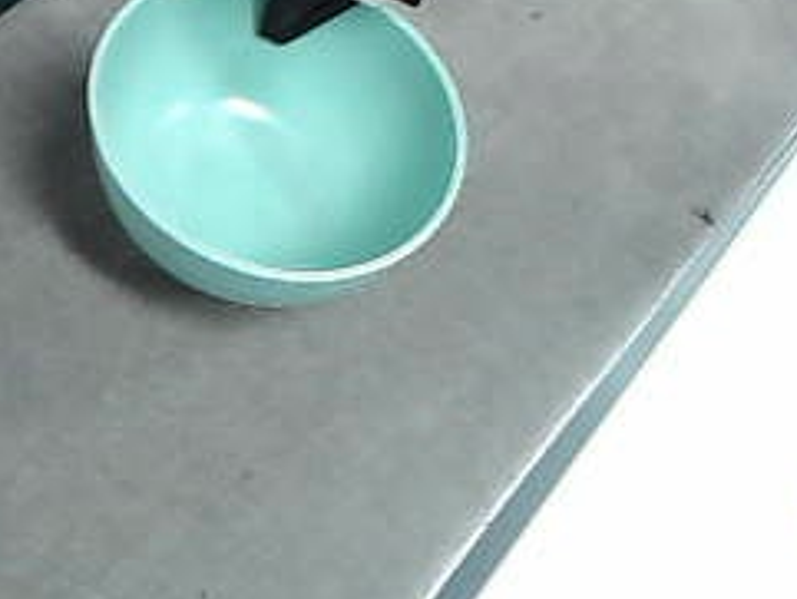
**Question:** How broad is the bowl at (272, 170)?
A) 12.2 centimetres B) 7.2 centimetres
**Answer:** A

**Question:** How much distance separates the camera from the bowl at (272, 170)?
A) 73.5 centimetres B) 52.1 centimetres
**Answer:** B

